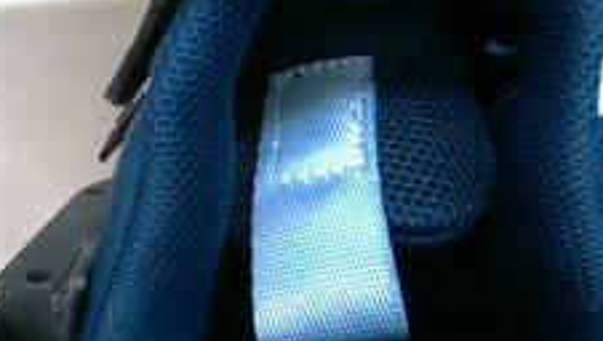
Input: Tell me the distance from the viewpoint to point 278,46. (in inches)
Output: Estimated at 3.4 inches.
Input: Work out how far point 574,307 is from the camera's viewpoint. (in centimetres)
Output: 6.7 centimetres or so.
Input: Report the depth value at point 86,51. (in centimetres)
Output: I'd estimate 21.9 centimetres.
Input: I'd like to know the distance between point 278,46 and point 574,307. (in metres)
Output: 0.053 metres or so.
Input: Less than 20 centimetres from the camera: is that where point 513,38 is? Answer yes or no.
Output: Yes
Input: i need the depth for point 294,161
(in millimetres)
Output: Roughly 76 millimetres from the viewpoint.
